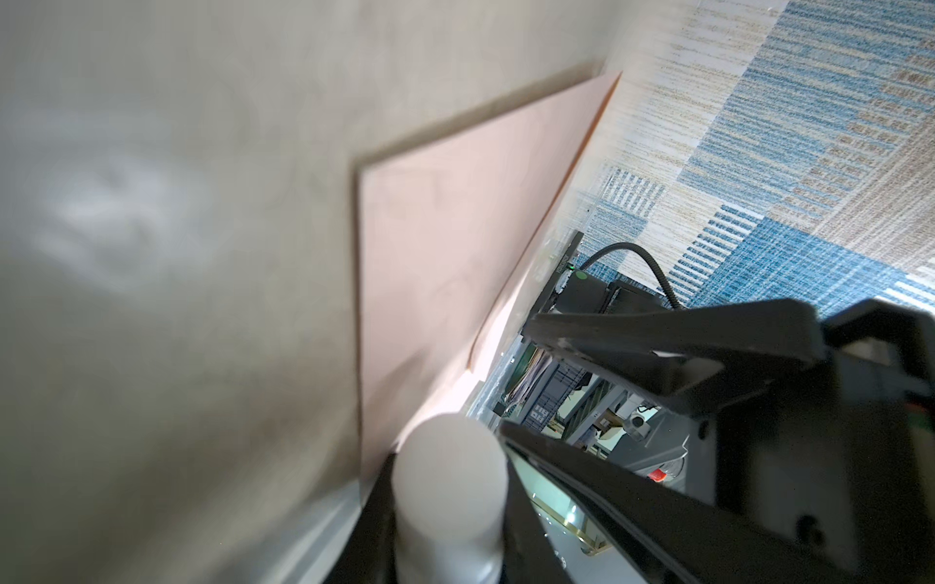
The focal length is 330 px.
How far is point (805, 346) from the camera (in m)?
0.092
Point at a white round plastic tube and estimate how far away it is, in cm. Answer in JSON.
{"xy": [449, 469], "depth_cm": 6.5}
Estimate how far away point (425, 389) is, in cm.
10.0
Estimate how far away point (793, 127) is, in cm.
48.0
